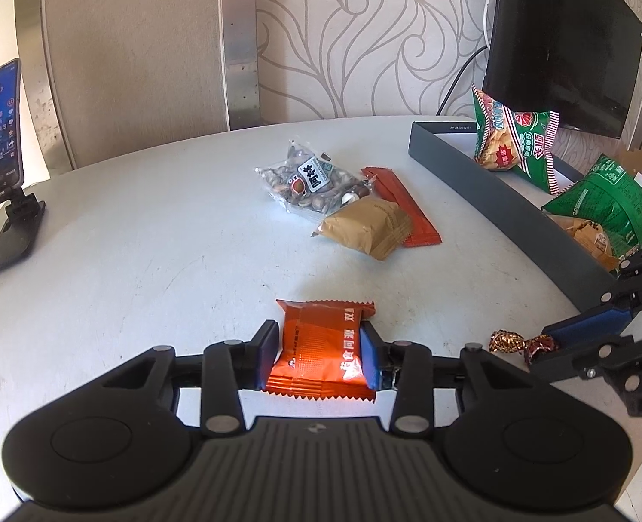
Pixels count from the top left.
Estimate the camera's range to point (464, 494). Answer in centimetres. Point (464, 494) sits about 3.8 centimetres away.
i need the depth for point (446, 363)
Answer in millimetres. I'd estimate 95 millimetres.
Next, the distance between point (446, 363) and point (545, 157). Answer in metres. The distance is about 0.348 metres.
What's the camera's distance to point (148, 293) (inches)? The camera is 7.5 inches from point (148, 293).
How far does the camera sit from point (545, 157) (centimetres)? Point (545, 157) sits about 30.4 centimetres away.
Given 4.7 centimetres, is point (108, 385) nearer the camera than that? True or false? False
